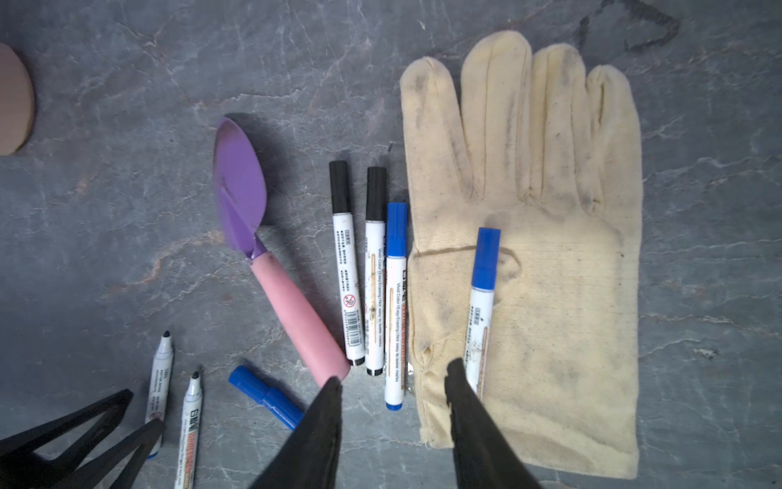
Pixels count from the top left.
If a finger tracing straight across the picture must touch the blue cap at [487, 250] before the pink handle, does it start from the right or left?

right

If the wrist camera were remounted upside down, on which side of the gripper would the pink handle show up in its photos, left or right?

right

